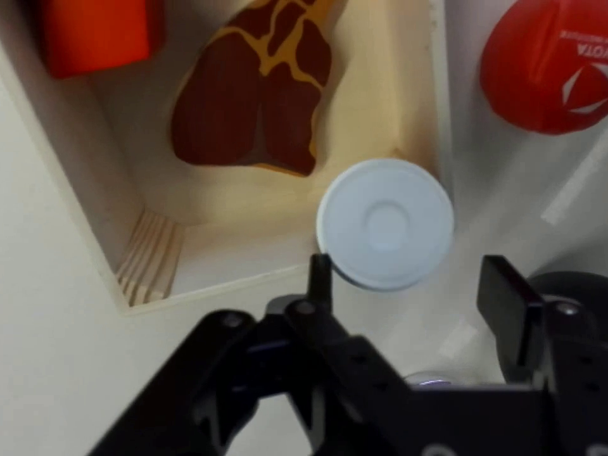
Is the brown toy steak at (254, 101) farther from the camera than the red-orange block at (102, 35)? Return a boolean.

True

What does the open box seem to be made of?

Light-coloured wood

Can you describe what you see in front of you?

I'm looking down at a pale surface with a light wooden box that holds a brown toy steak and a red-orange block. A round white lid sits at the corner of the box, and a red rounded object with white printing is off to the right. My black gripper fingers reach in from the bottom.

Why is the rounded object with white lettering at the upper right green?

It isn't green; the rounded object with white lettering is red.

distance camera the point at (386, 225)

The camera is 6.4 inches from the point at (386, 225).

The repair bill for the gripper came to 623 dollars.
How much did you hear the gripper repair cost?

The gripper repair cost 623 dollars.

